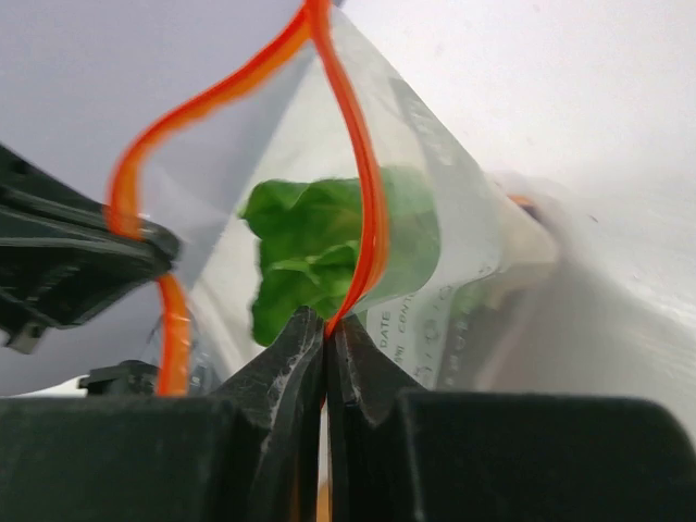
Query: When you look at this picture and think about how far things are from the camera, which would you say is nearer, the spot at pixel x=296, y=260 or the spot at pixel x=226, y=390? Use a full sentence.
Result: In this photo, of the spot at pixel x=296, y=260 and the spot at pixel x=226, y=390, the one closer to the camera is the spot at pixel x=226, y=390.
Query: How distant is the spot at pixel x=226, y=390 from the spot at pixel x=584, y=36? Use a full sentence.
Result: distance from the spot at pixel x=584, y=36 to the spot at pixel x=226, y=390 is roughly 0.412 m
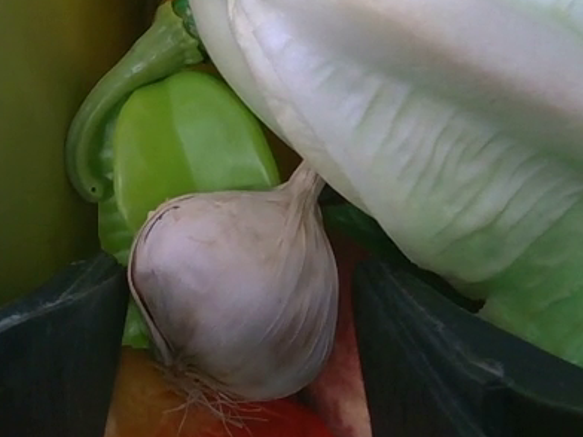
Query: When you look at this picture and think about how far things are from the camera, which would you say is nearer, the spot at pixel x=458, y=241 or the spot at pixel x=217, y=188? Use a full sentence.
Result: In this photo, of the spot at pixel x=458, y=241 and the spot at pixel x=217, y=188, the one closer to the camera is the spot at pixel x=458, y=241.
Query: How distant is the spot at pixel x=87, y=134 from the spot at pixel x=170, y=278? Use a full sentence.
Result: distance from the spot at pixel x=170, y=278 to the spot at pixel x=87, y=134 is roughly 0.049 m
